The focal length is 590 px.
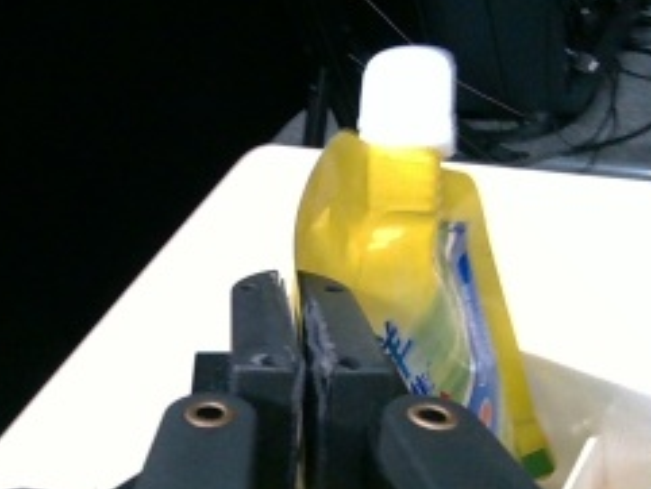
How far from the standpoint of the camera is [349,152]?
131 millimetres

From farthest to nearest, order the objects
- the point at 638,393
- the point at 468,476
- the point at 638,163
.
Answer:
the point at 638,163 → the point at 638,393 → the point at 468,476

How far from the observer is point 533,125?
1.415 m

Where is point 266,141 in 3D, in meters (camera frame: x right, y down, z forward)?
(-0.146, -0.245, 1.416)

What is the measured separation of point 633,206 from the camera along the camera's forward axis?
1.162ft

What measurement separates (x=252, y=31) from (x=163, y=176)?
15.47 inches

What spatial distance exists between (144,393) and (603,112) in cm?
132.0

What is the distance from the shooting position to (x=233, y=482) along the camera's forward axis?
0.192 feet

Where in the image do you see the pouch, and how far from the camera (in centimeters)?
(409,287), 12.3 centimeters

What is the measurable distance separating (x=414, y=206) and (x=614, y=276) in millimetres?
242

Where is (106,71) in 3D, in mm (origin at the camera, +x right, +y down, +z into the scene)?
(-398, -316, 1035)

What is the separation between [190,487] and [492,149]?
1476mm

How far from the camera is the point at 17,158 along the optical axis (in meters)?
0.924

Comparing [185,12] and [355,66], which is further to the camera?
[355,66]

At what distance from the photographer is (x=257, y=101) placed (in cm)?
136.9

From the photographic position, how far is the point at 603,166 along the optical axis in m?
1.320

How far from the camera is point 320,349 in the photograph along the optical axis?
86 millimetres

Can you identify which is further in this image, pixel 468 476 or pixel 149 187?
pixel 149 187
